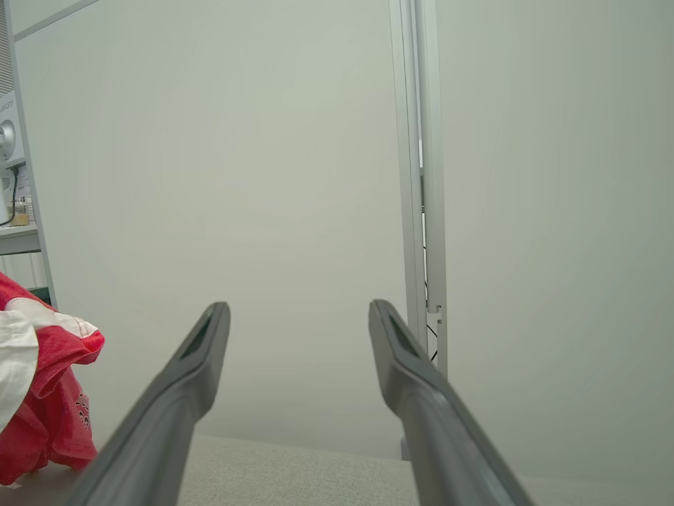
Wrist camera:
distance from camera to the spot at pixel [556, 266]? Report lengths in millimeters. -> 578
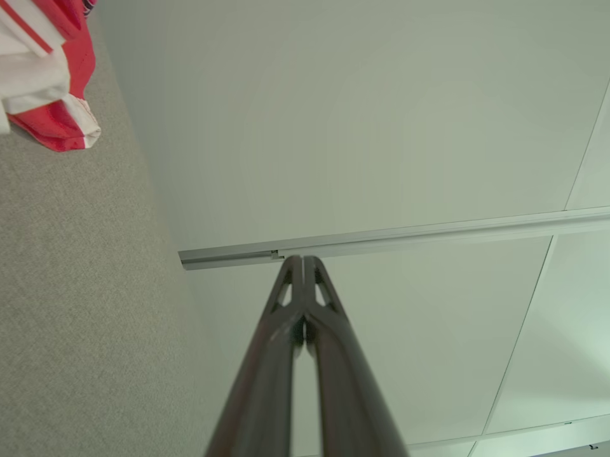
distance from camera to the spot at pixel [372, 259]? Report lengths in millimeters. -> 751
